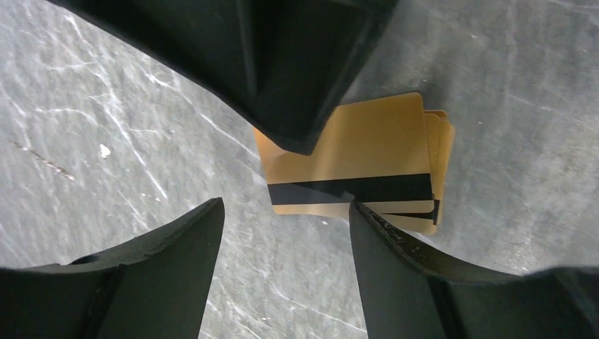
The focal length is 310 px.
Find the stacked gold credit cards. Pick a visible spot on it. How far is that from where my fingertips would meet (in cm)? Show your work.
Where the fingertips would meet: at (286, 207), depth ≈ 14.9 cm
Stacked gold credit cards: at (354, 155), depth ≈ 14.5 cm
Forward = object depth − fingertip depth = 14.5 − 14.9 = -0.4 cm
Right of the fingertips ≈ 3.2 cm
Down from the fingertips ≈ -2.5 cm
Straight-line distance = √(forward² + right² + down²) = √((-0.4)² + 3.2² + (-2.5)²) = 4.1 cm
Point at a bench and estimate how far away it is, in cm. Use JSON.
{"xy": [105, 142], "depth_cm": 24.0}
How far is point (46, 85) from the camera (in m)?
0.251
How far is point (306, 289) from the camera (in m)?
0.197
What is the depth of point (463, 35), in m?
0.118
